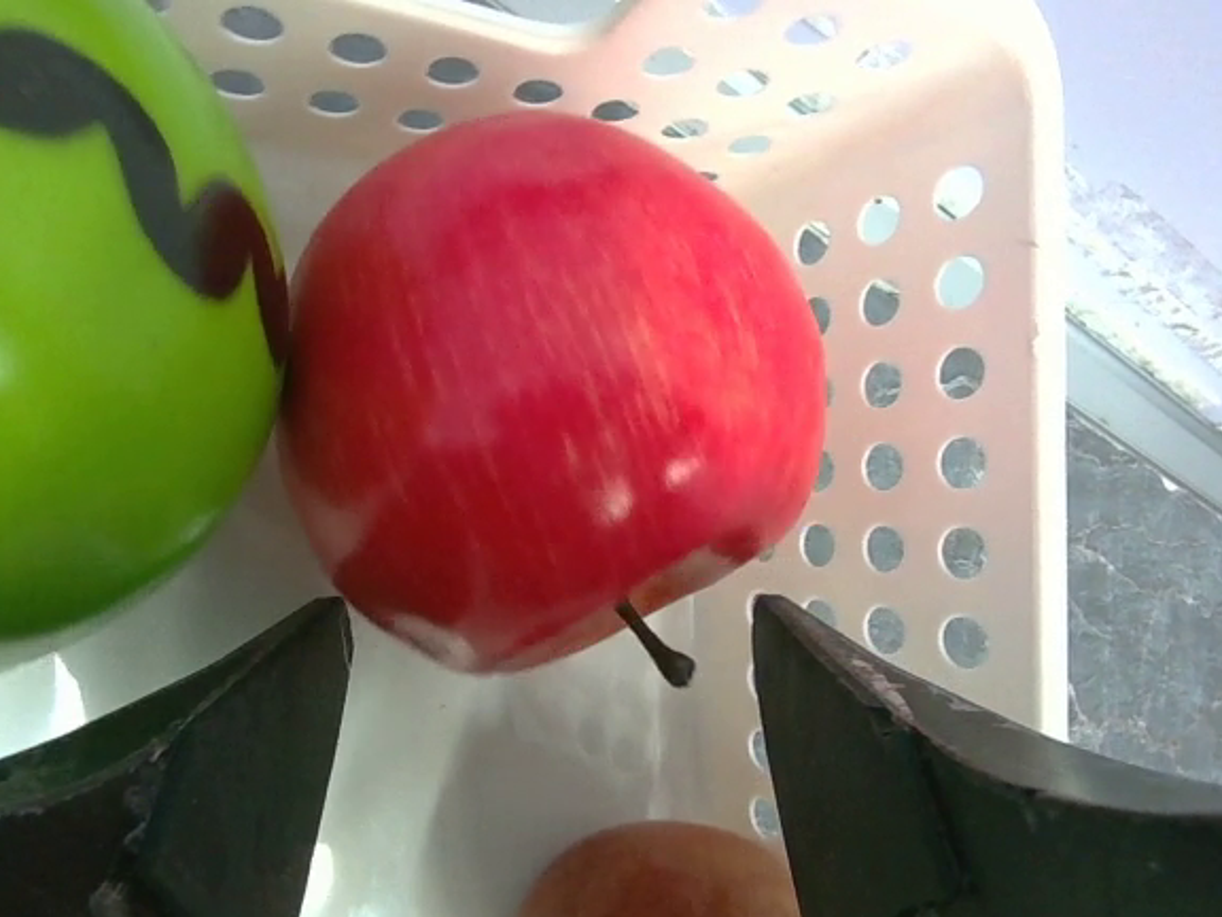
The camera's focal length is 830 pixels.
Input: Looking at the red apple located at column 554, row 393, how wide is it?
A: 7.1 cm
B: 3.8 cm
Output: A
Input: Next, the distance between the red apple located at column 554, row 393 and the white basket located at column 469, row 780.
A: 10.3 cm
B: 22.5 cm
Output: A
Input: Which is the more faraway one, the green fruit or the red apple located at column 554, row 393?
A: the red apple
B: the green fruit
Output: A
